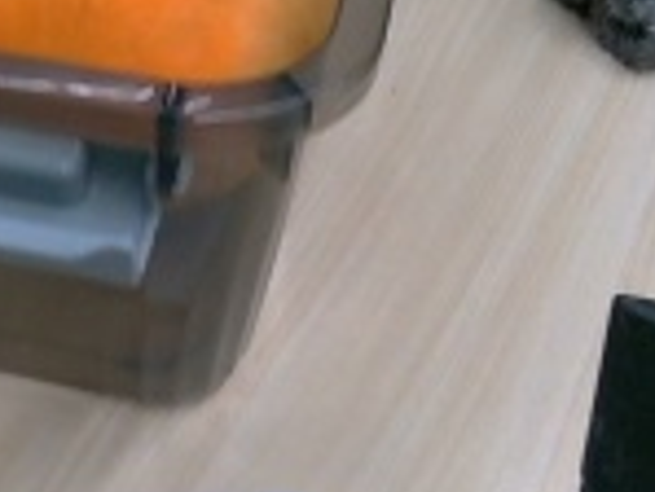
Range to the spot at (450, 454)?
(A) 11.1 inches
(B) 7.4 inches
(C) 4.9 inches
A
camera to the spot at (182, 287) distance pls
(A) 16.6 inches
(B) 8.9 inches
B
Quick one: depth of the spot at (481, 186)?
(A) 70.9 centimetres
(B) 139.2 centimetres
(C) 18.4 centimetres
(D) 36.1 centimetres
D
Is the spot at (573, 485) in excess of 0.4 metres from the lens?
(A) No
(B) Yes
A
